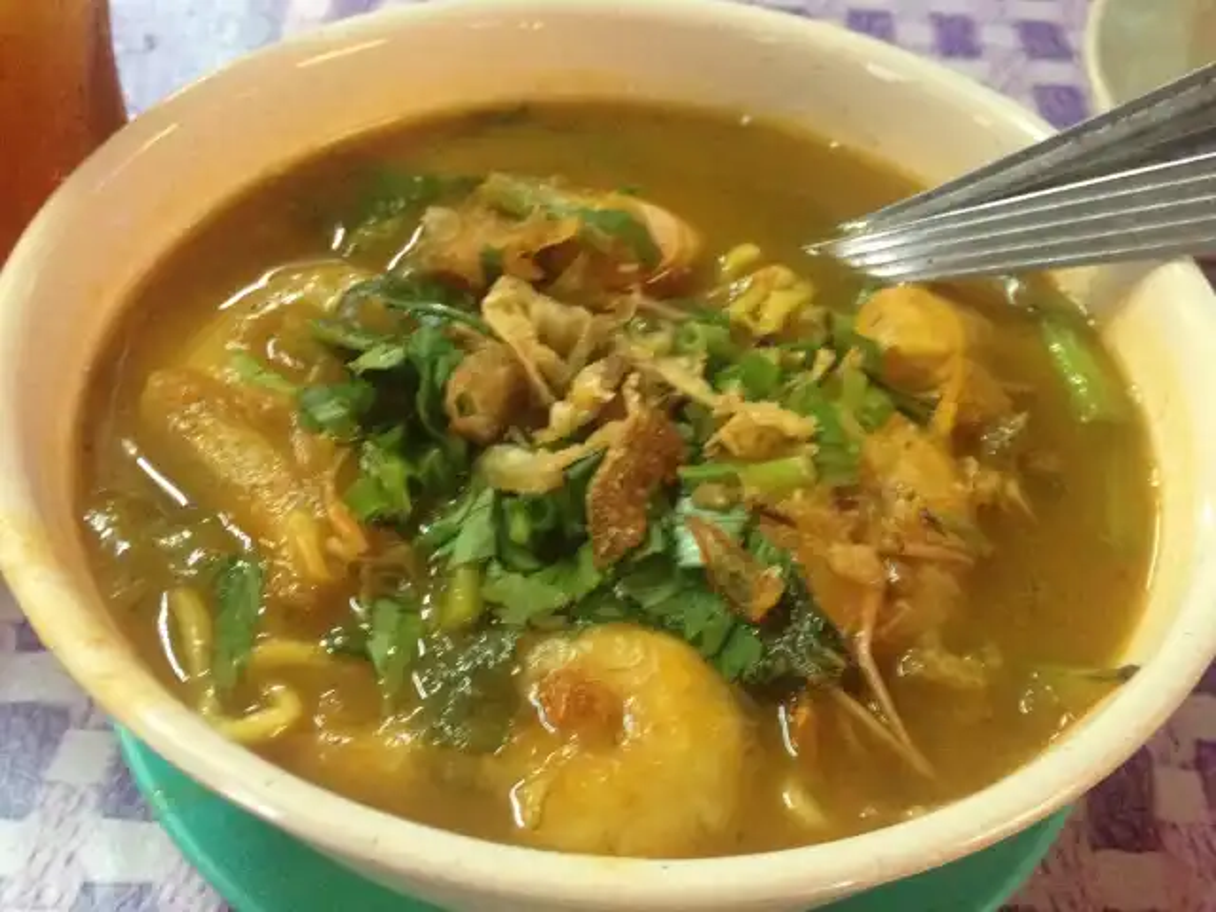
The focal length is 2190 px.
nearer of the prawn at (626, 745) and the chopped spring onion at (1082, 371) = prawn
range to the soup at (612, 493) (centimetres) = 32
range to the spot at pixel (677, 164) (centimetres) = 41
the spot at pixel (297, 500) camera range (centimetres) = 33
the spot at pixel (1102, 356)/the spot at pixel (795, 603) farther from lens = spot at pixel (1102, 356)
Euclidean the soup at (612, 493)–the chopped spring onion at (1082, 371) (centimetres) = 9
